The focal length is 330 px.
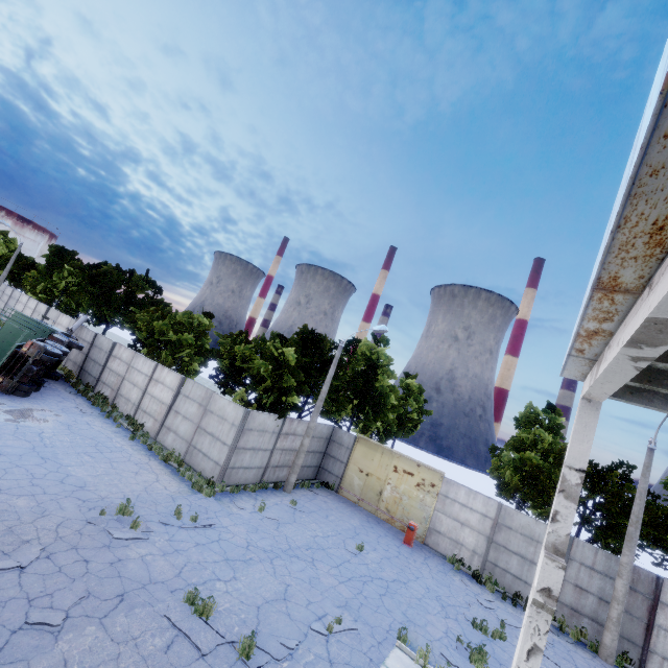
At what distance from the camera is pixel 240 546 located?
11.5 metres

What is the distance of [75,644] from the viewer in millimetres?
6277

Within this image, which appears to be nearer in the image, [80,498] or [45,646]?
[45,646]

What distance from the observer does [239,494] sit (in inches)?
616

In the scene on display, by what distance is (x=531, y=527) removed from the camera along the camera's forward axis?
16.1 metres

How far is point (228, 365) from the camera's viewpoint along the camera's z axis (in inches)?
888

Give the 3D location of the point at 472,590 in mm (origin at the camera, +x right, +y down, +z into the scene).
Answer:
(6156, 11406, 14867)

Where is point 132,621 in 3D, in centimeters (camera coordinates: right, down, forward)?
(-434, 618, 718)

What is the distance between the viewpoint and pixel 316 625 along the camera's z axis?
905 centimetres

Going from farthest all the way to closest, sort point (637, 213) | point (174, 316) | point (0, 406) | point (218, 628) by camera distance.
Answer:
point (174, 316)
point (0, 406)
point (218, 628)
point (637, 213)

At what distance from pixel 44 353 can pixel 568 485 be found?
22442 mm

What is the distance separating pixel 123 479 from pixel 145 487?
2.99ft

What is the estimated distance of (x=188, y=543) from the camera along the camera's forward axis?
10.6 meters

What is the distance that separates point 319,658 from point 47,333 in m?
23.1

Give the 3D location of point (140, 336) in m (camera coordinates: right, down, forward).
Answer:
(-14.15, 0.19, 24.41)

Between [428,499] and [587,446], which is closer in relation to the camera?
[587,446]

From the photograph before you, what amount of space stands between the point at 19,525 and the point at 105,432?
8.95 m

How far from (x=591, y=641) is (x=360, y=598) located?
10.6m

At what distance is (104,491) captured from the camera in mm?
11695

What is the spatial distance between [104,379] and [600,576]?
2945 cm

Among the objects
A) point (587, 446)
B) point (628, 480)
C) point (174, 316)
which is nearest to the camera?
point (587, 446)

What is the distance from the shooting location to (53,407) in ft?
57.8
